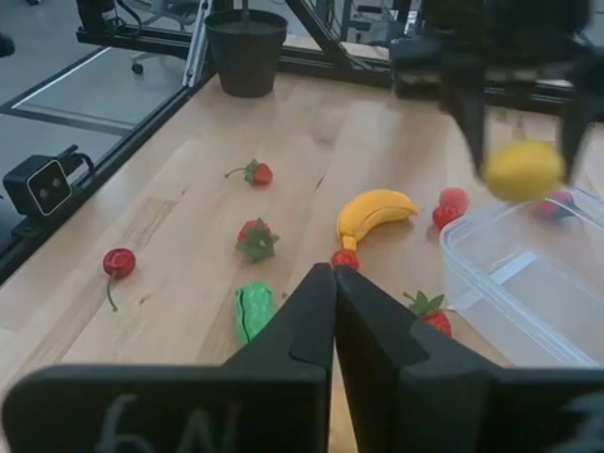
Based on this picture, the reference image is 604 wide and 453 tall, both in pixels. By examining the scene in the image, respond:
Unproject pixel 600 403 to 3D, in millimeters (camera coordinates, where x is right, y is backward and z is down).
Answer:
(26, -36, 15)

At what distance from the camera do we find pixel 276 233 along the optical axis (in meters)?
0.410

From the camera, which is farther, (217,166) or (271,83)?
(271,83)

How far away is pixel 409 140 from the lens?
0.560m

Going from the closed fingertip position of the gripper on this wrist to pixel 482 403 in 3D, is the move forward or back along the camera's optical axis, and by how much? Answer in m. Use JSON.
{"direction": "back", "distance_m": 0.071}

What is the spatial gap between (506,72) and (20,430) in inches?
13.00

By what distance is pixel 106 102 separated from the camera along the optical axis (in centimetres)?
230.7

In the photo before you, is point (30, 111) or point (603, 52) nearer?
point (603, 52)

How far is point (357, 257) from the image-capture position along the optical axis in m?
0.394

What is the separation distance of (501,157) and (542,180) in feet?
0.091

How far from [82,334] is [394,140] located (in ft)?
1.426

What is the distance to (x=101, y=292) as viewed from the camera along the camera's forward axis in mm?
342

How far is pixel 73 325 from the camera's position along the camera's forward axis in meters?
0.317

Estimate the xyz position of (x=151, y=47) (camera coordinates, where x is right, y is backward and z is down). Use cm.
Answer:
(-27.7, -73.8, -33.1)

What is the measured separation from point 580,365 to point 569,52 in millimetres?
201

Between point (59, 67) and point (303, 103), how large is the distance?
2.712 m

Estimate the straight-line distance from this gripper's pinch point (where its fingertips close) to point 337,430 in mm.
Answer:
201

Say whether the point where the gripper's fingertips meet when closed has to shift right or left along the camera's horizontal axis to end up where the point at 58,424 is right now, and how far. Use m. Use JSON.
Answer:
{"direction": "left", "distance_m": 0.029}

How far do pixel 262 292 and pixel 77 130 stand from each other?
2.154 m

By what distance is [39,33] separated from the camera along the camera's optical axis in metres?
3.056

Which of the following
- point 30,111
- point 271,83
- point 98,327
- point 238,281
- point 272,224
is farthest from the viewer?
point 30,111

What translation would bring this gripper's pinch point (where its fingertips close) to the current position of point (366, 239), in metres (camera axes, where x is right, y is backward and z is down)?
(0.057, -0.303, -0.005)

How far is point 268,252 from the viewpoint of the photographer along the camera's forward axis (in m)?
0.380

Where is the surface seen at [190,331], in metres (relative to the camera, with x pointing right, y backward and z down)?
(-0.088, -0.321, 0.083)

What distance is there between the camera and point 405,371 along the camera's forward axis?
5.7cm

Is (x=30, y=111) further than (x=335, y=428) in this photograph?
Yes

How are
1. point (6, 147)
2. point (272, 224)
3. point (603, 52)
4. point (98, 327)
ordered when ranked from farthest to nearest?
point (6, 147), point (272, 224), point (98, 327), point (603, 52)
